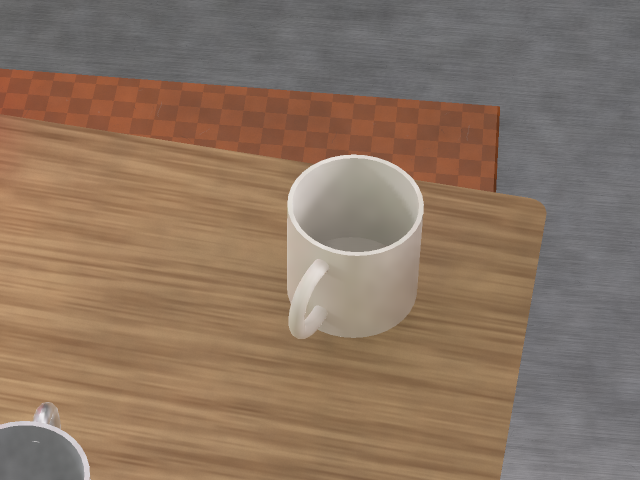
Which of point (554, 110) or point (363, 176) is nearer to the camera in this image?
point (363, 176)

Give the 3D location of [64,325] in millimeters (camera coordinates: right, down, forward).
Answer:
(-164, 55, 1341)

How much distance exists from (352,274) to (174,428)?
14.5 centimetres

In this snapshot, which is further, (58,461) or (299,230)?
(299,230)

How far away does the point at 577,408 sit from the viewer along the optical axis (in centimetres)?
241.6

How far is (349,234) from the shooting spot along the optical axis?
138.7 centimetres

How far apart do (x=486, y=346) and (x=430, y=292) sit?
0.184 feet

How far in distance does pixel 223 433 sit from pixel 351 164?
19.2 centimetres

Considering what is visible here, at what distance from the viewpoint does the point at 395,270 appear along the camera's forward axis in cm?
130.1

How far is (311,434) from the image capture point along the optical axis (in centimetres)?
128.8

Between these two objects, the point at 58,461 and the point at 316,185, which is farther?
the point at 316,185

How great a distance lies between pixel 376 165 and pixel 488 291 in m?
0.115

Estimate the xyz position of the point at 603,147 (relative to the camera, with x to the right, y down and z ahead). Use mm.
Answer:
(366, -119, 2693)

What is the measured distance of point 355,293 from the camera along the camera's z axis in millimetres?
1305

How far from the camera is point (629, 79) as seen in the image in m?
2.776

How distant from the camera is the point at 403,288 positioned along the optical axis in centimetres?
132.3

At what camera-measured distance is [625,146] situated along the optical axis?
269.4 cm
